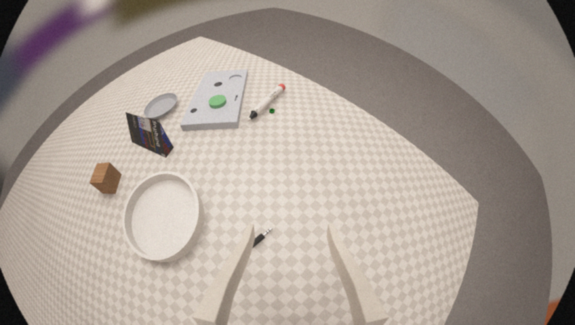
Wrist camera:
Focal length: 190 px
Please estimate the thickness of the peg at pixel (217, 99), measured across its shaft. About 0.033 m.
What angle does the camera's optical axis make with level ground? About 55°.
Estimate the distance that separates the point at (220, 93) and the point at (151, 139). About 0.159 m.
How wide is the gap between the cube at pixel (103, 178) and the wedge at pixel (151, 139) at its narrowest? About 0.064 m.
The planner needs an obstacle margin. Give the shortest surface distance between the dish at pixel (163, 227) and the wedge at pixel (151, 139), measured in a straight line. About 0.043 m.
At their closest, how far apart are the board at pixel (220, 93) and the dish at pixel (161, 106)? About 0.037 m.
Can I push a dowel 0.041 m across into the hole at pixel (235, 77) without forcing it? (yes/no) No.
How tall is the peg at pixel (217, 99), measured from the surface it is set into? About 0.008 m.
